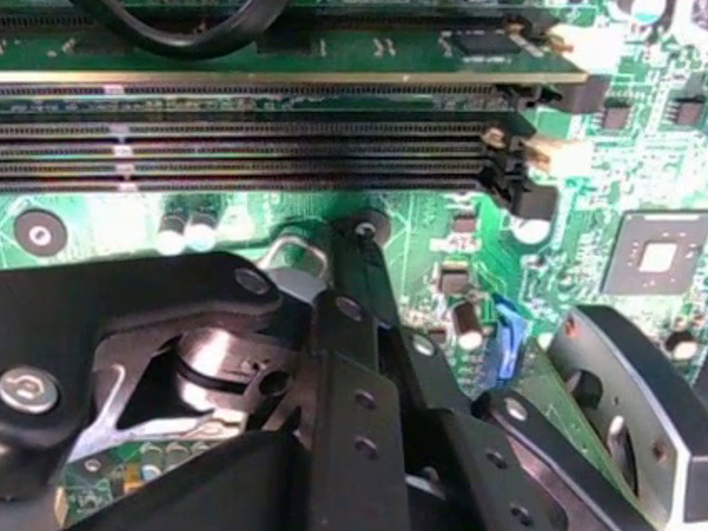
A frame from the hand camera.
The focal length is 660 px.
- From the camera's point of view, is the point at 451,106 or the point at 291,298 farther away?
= point at 451,106
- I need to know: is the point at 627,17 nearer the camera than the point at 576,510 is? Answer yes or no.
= no
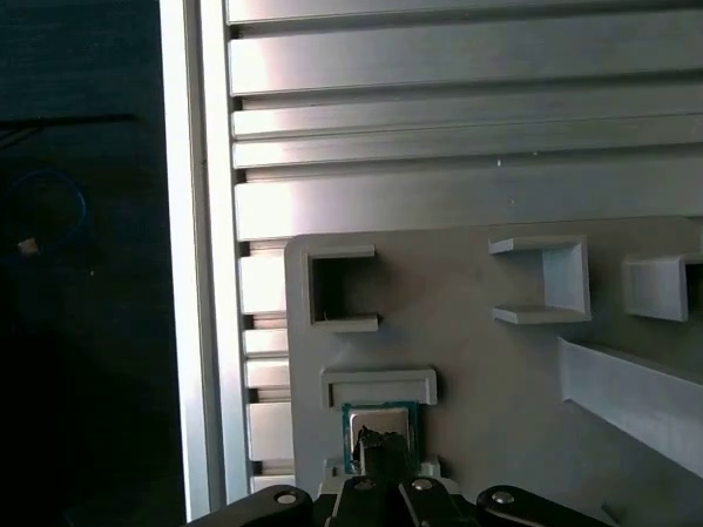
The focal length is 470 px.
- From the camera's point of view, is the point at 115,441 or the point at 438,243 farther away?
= point at 115,441
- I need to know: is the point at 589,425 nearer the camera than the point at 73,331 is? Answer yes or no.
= yes
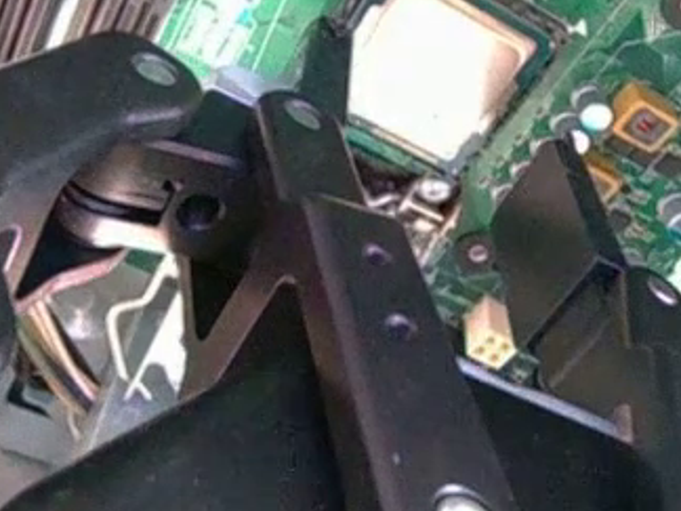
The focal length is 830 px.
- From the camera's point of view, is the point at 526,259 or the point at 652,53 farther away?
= point at 652,53
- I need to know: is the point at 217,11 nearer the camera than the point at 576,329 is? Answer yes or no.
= no
